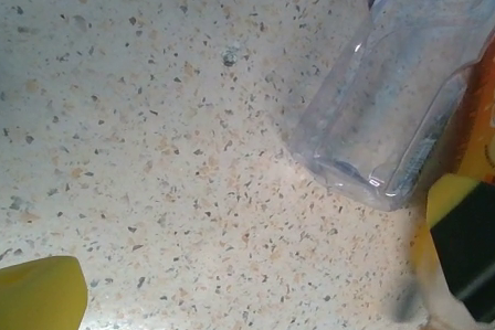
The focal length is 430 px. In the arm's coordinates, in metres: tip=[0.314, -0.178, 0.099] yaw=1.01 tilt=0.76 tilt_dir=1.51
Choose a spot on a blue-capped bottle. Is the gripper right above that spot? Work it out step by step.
Blue-capped bottle: pixel (365, 137)
Where the gripper would land: (149, 190)
Gap right in the picture ≈ 0.073 m
Gap up in the picture ≈ 0.017 m
Picture right, in the arm's axes = (cos(yaw), sin(yaw)) = (cos(1.01), sin(1.01)) = (0.532, 0.847)
Picture up, in the arm's axes = (-sin(yaw), cos(yaw)) = (-0.847, 0.532)
Move = gap right × picture right + gap up × picture up = 0.073 × (0.532, 0.847) + 0.017 × (-0.847, 0.532) = (0.024, 0.071) m
Goal = tip + move = (0.314, -0.178) + (0.024, 0.071) = (0.338, -0.107) m
Distance to move = √(0.024² + 0.071²) = 0.075 m
Lined up (within 0.02 m)? 0.075 ≥ 0.02, so no
